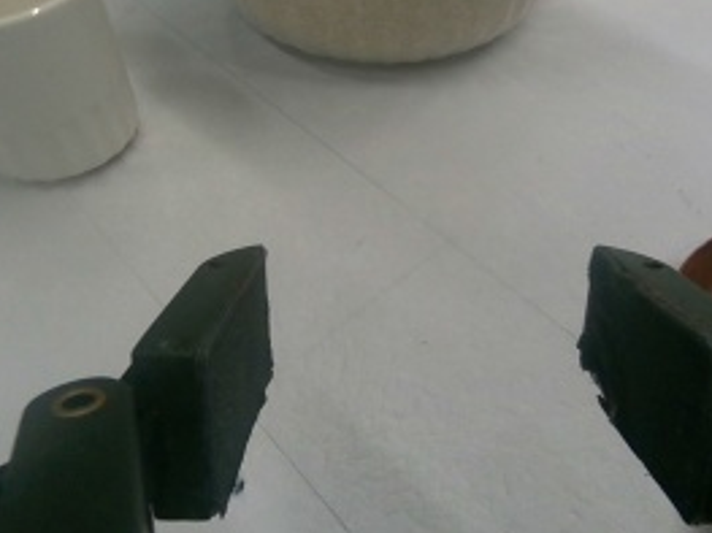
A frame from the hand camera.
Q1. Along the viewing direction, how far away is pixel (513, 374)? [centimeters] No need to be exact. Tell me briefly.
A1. Seen from the camera, pixel (513, 374) lies at a depth of 18 cm.

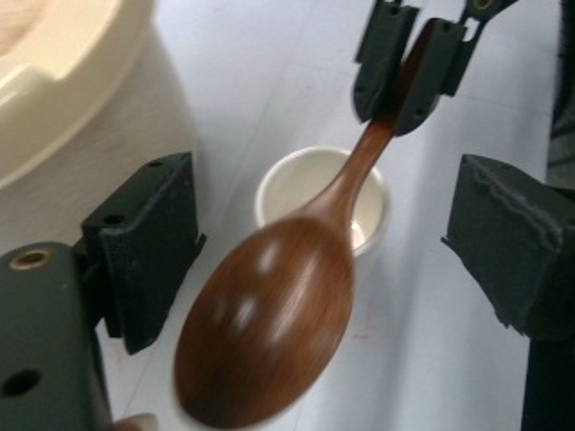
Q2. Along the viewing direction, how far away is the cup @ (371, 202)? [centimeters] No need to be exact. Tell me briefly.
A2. Seen from the camera, the cup @ (371, 202) lies at a depth of 19 cm.

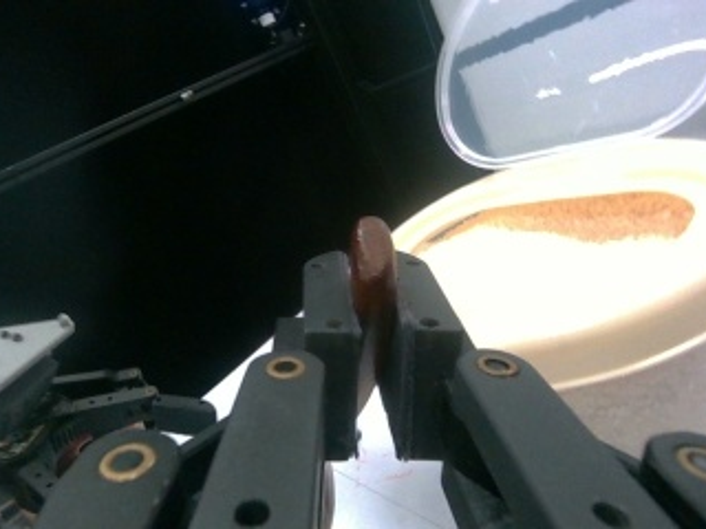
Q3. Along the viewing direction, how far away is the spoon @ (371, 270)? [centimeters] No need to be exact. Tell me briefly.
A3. Seen from the camera, the spoon @ (371, 270) lies at a depth of 9 cm.

